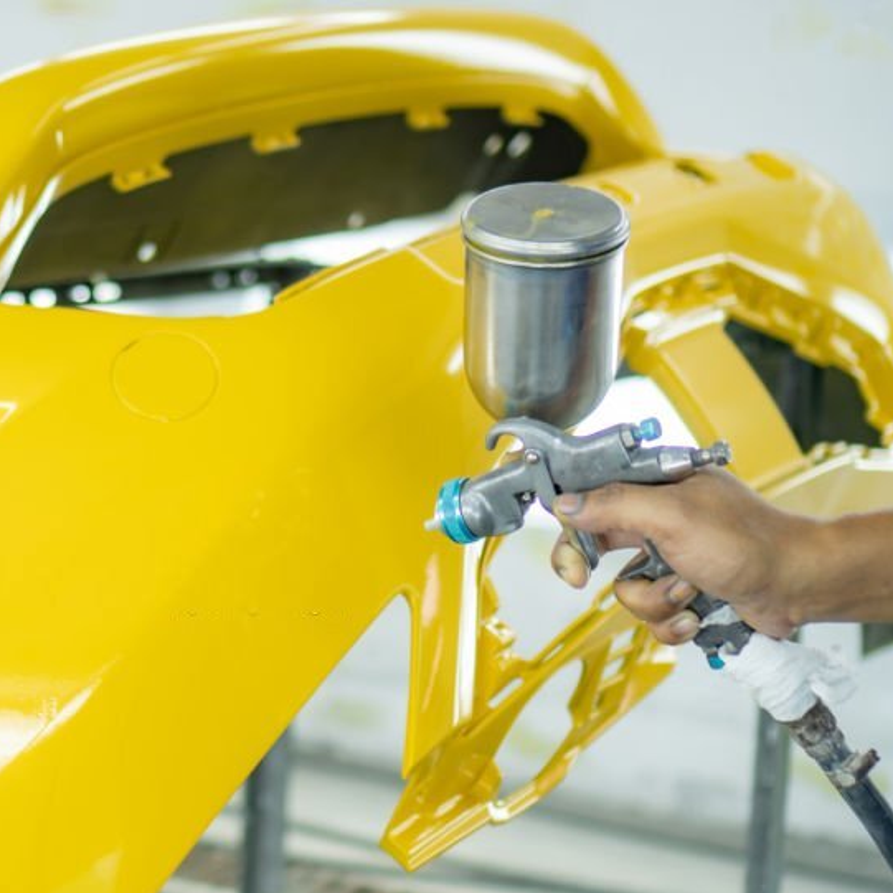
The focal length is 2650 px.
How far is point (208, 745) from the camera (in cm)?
142.8
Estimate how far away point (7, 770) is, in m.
1.39
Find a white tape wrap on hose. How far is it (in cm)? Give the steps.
Position in the image: (789, 677)
Opposite edges: (728, 662), (849, 690)
Apparent size = √((849 - 728)² + (690 - 662)²) = 124 px
Real size ≈ 7.1 cm
Distance = focal length × real size / apparent size = 2650 × 7.1 / 124 = 151.7 cm
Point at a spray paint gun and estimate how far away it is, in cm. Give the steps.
Position in the image: (557, 377)
Opposite edges: (507, 188), (713, 664)
Apparent size = √((713 - 507)² + (664 - 188)²) = 519 px
Real size ≈ 26.8 cm
Distance = focal length × real size / apparent size = 2650 × 26.8 / 519 = 136.8 cm
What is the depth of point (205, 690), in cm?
142.9
